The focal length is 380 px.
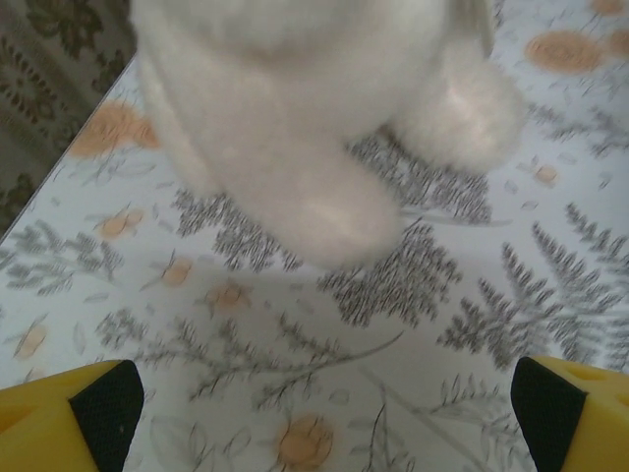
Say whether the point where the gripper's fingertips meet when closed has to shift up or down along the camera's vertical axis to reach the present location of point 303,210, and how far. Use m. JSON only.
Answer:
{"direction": "up", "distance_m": 0.044}

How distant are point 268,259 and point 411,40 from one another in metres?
0.106

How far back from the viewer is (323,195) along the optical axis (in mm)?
141

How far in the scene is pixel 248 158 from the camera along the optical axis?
12.7 cm

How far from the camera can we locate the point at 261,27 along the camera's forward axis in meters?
0.082

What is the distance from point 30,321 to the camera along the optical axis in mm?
174

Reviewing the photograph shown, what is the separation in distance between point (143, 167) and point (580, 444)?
0.219 m

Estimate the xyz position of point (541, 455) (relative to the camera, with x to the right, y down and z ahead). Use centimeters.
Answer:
(4.9, 4.8, 8.3)

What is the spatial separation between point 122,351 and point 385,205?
0.416 feet

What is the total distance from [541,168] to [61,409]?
8.02 inches

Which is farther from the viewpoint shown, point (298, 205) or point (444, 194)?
point (444, 194)

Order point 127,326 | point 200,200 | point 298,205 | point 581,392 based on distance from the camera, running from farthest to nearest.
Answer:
point 200,200 > point 127,326 > point 298,205 > point 581,392

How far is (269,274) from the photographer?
0.565 ft

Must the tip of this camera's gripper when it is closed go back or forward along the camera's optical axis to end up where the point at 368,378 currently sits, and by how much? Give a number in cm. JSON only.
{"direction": "forward", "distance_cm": 5.3}

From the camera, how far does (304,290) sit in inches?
6.57

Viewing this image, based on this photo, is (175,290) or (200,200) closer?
(175,290)

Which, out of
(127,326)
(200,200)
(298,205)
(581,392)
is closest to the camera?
(581,392)

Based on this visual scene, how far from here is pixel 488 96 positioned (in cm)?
16.3

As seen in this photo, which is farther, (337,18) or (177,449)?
(177,449)

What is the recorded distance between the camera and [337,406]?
0.468 ft

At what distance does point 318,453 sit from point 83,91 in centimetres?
32.4

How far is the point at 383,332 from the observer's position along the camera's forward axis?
0.154 metres

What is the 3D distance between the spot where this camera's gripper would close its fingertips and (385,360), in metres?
0.062

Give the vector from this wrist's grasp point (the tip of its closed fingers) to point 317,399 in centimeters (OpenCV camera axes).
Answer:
(-0.2, 2.7, 5.1)

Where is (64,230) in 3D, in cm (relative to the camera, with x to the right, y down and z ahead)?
(-13.2, -0.3, 19.8)

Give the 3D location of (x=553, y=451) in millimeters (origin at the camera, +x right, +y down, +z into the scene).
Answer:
(49, 44, 78)

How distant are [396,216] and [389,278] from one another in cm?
2.8
